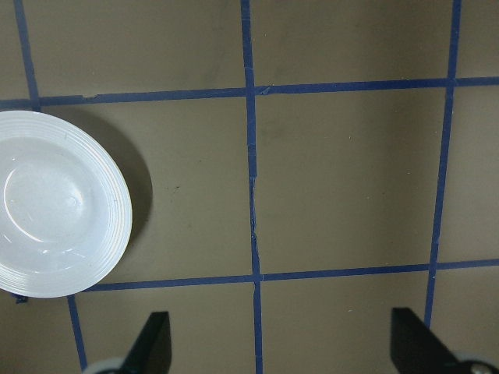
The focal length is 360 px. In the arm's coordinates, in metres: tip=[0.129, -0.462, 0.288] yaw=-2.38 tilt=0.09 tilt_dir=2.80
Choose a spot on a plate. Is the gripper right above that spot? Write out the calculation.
Plate: pixel (66, 204)
Spot straight below the gripper: (251, 188)
Error right in the picture ≈ -0.222 m
Error up in the picture ≈ -0.010 m
Picture right, in the arm's axes = (cos(yaw), sin(yaw)) = (cos(-2.38), sin(-2.38)) = (-0.724, -0.690)
Picture up, in the arm's axes = (-sin(yaw), cos(yaw)) = (0.690, -0.724)
Move = error right * picture right + error up * picture up = -0.222 * (-0.724, -0.690) + (-0.010) * (0.690, -0.724) = (0.154, 0.160) m
Target = tip + move = (0.129, -0.462) + (0.154, 0.160) = (0.283, -0.302) m
Distance to move = sqrt(0.154^2 + 0.160^2) = 0.222 m
Lined up (within 0.02 m)? 0.222 >= 0.02, so no
